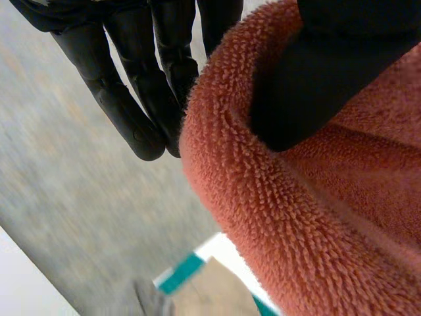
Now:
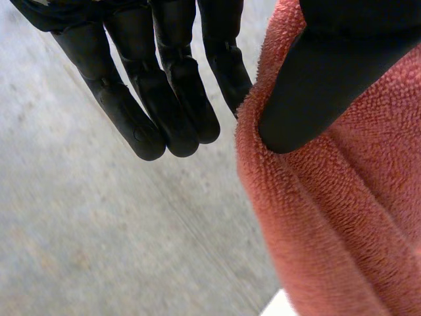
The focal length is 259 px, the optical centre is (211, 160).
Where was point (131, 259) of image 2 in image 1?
hidden
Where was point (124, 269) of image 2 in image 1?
hidden
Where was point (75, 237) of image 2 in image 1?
hidden
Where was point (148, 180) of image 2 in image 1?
hidden
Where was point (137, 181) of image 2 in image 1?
hidden
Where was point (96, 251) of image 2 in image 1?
hidden
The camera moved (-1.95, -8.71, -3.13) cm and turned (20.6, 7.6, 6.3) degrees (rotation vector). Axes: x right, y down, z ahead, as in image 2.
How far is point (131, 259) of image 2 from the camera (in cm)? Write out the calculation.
In image 1: hidden, so can't triangulate
Depth ≈ 61.4 cm
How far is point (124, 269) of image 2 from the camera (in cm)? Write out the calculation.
In image 1: hidden, so can't triangulate
Depth ≈ 60.4 cm
